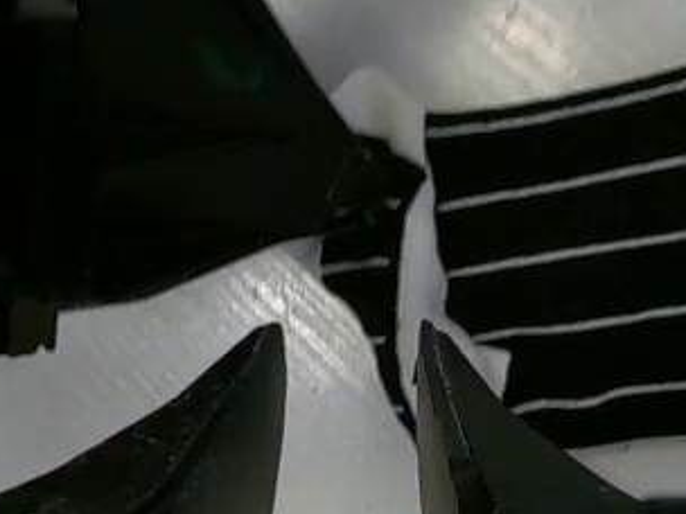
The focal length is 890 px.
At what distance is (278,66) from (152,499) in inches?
3.94

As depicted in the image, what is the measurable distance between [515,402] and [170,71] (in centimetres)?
10.9

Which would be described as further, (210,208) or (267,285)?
(267,285)

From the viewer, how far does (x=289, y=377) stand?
0.22m

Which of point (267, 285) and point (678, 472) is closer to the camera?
point (678, 472)

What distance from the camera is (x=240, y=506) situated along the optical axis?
0.340ft

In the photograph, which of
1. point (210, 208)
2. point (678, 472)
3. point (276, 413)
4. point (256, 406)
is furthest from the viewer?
point (678, 472)

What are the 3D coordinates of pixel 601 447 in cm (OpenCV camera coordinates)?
(5.9, 4.3, 20.1)

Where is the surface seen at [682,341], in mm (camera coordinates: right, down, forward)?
(74, 19, 191)

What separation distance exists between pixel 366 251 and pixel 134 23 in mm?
84

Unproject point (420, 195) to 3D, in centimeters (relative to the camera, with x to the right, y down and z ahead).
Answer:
(1.8, -1.4, 19.8)

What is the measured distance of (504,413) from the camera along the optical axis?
0.344 feet

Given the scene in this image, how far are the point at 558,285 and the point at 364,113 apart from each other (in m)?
0.06

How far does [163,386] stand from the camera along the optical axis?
231 millimetres

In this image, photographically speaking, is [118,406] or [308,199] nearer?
[308,199]

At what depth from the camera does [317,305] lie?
21.9 cm

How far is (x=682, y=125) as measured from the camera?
0.19m

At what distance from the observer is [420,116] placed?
0.679ft

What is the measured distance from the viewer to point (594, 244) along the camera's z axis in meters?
0.20

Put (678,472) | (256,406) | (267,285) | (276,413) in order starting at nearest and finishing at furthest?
(256,406)
(276,413)
(678,472)
(267,285)

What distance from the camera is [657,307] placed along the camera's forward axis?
193 millimetres

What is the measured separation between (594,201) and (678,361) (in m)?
0.04

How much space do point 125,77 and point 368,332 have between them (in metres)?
0.09
